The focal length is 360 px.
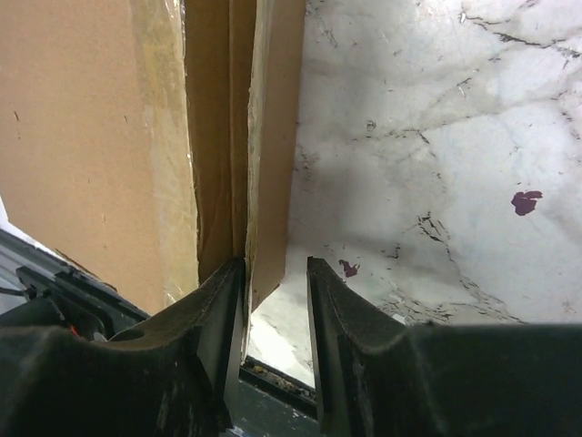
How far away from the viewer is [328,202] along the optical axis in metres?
0.164

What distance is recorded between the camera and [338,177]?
0.514 feet

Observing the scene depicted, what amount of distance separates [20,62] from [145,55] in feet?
0.300

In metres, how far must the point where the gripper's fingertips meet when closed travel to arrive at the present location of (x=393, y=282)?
0.053

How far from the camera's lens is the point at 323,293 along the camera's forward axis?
10.1 centimetres

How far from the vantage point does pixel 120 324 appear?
1.158ft

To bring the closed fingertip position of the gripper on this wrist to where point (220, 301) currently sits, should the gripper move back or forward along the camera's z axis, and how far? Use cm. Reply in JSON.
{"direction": "back", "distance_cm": 5.2}

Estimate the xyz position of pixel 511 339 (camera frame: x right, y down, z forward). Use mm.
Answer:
(20, 11, 33)

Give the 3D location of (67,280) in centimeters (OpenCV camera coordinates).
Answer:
(-25.0, 6.6, 39.0)

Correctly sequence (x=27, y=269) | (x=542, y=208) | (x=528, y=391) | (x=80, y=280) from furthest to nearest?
(x=27, y=269) > (x=80, y=280) > (x=542, y=208) > (x=528, y=391)

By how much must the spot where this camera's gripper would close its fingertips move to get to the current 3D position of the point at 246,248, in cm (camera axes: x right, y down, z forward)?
(-1.3, -0.9, -0.5)

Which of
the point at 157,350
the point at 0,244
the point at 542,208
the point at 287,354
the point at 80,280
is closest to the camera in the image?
the point at 157,350

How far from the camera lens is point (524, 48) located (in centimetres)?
10.6

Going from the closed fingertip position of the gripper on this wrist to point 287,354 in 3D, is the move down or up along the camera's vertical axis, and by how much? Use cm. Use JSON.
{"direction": "down", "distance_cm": 6.4}

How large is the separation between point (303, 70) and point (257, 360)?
191 mm

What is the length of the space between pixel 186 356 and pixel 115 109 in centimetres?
10.0

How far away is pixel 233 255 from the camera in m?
0.144

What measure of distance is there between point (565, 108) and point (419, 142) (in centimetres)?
4.4

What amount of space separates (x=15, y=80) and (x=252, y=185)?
0.128 m

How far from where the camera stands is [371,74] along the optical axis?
133 millimetres

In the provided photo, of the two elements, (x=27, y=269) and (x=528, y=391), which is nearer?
(x=528, y=391)

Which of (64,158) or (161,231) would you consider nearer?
(161,231)

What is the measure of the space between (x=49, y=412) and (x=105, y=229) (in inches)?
5.64

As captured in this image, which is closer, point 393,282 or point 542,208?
point 542,208

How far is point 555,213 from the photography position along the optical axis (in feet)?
0.383

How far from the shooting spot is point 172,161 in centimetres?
11.6

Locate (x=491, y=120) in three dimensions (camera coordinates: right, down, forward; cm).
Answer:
(6.6, -3.3, 11.7)
